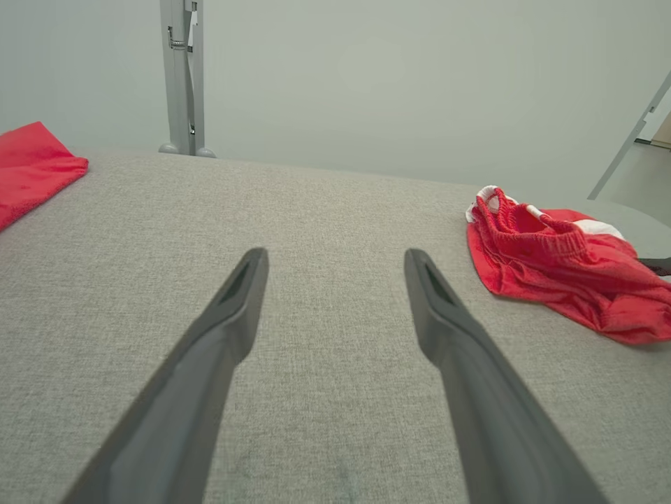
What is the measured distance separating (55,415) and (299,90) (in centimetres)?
60.5

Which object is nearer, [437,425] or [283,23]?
[437,425]

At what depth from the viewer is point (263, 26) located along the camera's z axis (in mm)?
551

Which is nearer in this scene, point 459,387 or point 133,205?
point 459,387

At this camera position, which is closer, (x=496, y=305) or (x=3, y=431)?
(x=3, y=431)

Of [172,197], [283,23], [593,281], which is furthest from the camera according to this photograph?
[283,23]

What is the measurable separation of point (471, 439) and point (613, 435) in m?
0.21

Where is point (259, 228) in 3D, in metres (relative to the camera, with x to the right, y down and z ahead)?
(-0.062, -0.019, 0.278)

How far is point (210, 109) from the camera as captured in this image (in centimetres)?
62.3

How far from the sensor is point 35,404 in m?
0.15

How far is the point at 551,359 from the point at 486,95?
0.59 meters

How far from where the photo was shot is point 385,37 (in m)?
0.58

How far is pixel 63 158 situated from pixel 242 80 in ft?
1.22

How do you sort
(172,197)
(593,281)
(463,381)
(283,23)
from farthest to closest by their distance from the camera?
1. (283,23)
2. (172,197)
3. (593,281)
4. (463,381)

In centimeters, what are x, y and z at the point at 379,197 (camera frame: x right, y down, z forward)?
(4.8, -5.9, 37.4)

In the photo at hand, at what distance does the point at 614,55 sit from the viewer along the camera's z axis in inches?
25.25

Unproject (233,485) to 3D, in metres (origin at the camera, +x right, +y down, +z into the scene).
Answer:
(-0.044, 0.100, 0.146)

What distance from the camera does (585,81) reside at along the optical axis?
2.192 ft

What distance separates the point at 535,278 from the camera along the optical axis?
265 mm

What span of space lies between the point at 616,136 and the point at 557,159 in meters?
0.14

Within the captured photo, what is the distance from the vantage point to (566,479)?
0.167 feet

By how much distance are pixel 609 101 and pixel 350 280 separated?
794 mm

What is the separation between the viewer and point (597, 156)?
2.558 ft
